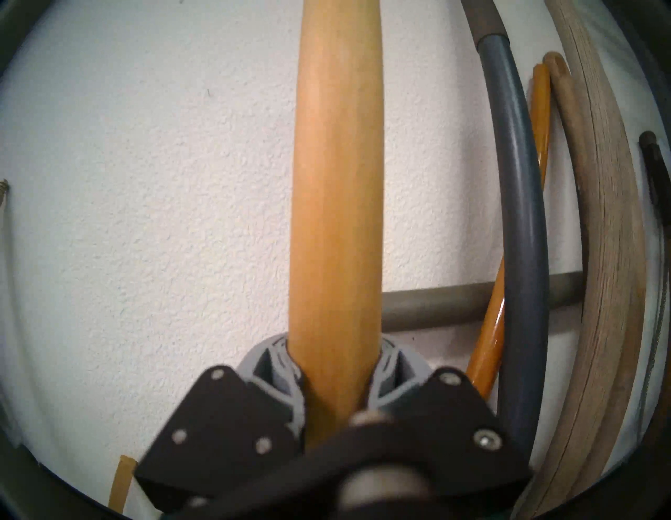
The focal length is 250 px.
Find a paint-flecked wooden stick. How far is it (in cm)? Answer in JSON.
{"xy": [339, 147], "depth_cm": 7.7}
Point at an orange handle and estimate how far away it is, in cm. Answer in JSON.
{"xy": [485, 358], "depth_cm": 17.5}
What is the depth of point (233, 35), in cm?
23.4
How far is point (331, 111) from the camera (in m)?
0.08
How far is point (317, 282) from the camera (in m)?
0.08
